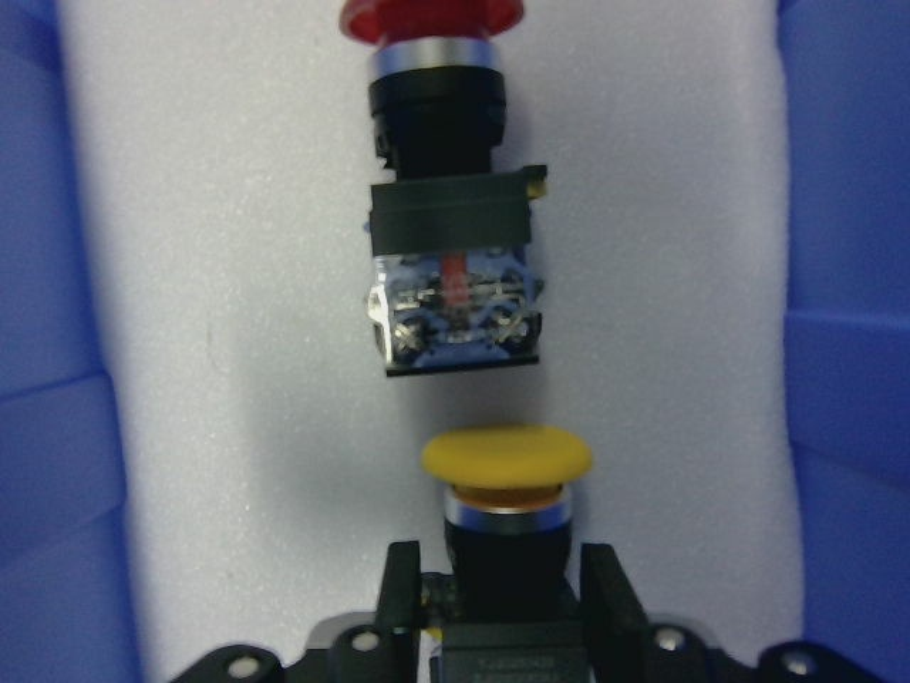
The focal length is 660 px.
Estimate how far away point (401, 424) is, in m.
0.167
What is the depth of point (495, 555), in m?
0.138
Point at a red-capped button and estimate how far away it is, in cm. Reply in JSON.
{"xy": [452, 272], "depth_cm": 13.3}
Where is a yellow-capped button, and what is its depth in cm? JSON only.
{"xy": [505, 458], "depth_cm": 14.5}
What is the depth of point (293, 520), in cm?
16.8
